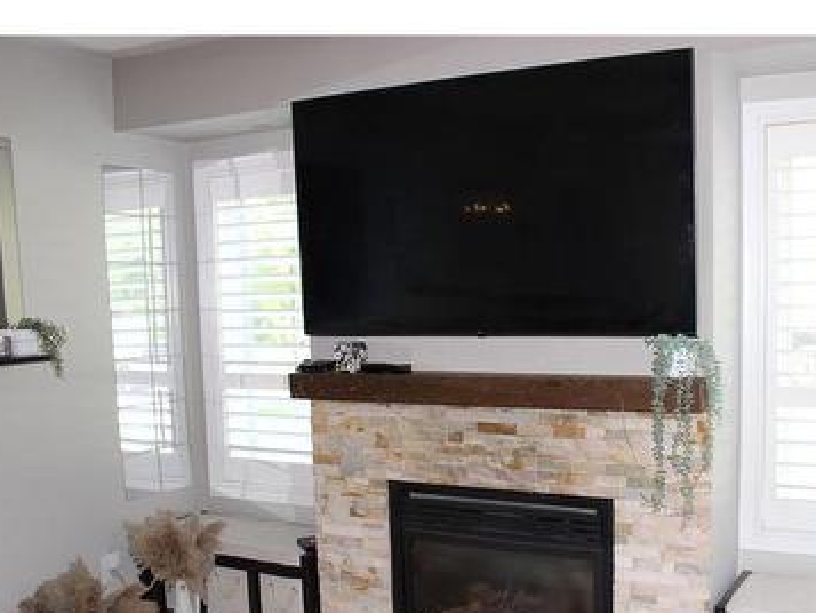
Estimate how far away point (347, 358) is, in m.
3.795
